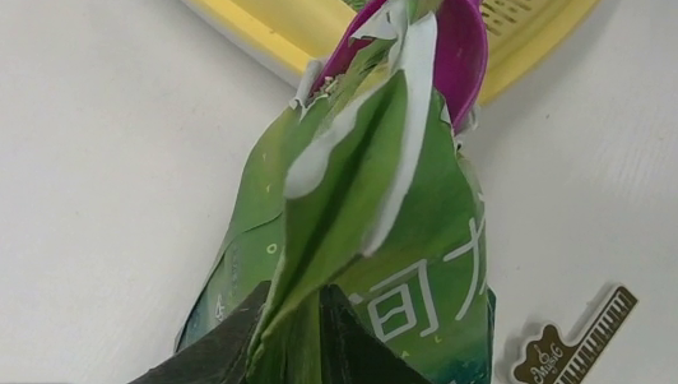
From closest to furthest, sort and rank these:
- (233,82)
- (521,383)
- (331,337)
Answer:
(331,337), (521,383), (233,82)

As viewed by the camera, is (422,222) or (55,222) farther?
(55,222)

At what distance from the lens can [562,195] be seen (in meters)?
0.39

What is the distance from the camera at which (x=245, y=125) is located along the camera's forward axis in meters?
0.41

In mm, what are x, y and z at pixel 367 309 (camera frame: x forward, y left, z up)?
(181, -9, -39)

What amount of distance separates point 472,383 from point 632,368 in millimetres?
170

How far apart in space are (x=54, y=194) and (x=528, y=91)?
357mm

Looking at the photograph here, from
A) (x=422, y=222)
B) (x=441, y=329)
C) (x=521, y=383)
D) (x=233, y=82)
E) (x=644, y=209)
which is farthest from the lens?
(x=233, y=82)

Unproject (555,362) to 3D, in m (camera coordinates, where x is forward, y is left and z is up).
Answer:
(0.334, -0.132, -0.104)

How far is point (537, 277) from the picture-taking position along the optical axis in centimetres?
36.4

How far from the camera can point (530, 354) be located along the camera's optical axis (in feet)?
1.10

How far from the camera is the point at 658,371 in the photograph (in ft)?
1.11

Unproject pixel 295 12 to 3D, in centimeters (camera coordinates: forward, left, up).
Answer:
(32.3, 2.6, 10.2)

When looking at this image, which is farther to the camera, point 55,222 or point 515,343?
point 55,222

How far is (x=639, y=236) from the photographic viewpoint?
374 millimetres

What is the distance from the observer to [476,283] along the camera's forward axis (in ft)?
0.67

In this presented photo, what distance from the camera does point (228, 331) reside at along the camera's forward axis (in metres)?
0.10

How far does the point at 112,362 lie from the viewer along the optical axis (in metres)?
0.34

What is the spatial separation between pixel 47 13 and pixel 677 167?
501mm

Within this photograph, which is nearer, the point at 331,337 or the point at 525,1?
the point at 331,337

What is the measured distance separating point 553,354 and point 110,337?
0.925ft

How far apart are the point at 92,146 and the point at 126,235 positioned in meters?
0.08

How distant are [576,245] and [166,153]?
0.29 meters
